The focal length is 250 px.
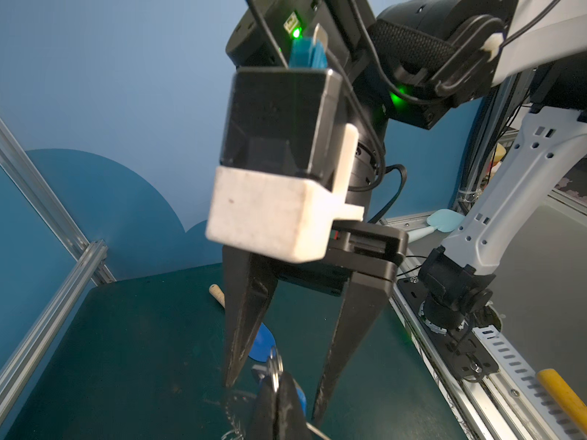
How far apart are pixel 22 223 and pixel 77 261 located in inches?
5.55

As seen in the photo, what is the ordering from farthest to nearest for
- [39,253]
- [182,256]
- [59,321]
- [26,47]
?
[182,256] → [39,253] → [59,321] → [26,47]

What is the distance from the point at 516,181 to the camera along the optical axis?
0.34m

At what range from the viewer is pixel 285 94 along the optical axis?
0.07 metres

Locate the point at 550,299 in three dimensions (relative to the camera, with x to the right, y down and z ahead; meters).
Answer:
(0.491, 0.143, 0.505)

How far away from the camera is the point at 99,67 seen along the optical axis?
1.377ft

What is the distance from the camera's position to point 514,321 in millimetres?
472

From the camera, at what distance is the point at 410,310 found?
490mm

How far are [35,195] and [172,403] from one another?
1.547 feet

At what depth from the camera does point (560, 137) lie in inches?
12.11

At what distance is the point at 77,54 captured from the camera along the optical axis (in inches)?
16.01

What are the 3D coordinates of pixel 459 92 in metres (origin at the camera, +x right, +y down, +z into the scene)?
(0.104, -0.075, 0.175)

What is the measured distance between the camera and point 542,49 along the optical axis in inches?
8.54

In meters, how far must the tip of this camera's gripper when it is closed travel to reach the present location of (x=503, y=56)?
0.25

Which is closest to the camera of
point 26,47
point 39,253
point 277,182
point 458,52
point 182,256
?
point 277,182

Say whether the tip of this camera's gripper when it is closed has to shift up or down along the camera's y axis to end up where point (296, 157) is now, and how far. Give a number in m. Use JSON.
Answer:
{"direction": "up", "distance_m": 0.073}

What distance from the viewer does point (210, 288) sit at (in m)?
0.53

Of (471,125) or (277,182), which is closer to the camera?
(277,182)

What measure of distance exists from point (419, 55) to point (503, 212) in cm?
28.5

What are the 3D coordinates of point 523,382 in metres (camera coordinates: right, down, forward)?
(0.354, 0.234, 0.391)

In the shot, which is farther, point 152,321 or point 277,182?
point 152,321

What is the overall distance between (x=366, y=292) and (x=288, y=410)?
2.94 inches

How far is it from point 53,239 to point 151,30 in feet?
1.47

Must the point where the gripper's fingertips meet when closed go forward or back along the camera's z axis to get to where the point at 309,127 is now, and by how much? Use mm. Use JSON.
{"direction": "back", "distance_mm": 26}

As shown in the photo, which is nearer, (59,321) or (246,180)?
(246,180)

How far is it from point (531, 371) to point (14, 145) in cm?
96.2

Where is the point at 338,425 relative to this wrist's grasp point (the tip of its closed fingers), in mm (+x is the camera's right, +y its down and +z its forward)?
(74, 223, 258)
